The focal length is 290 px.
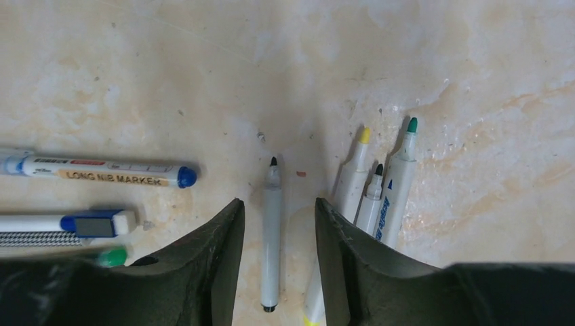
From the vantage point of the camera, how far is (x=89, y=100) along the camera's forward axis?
155mm

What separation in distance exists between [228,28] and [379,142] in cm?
9.3

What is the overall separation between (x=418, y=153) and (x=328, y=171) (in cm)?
4.5

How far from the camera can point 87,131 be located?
0.522 ft

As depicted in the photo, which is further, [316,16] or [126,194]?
[126,194]

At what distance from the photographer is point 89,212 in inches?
6.41

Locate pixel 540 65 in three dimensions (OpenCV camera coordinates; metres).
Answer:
(0.115, -0.045, 0.132)

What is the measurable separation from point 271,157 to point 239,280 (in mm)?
74

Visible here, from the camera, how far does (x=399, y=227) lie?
15.0 cm

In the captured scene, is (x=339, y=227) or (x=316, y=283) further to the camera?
(x=316, y=283)

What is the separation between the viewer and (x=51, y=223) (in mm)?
163

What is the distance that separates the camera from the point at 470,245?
0.152 m

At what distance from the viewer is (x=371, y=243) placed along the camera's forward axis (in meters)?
0.090

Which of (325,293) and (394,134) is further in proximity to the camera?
(394,134)

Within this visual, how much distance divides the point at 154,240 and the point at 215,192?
0.159ft

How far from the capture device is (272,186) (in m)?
0.154

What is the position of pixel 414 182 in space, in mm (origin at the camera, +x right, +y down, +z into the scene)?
(64, 9, 148)
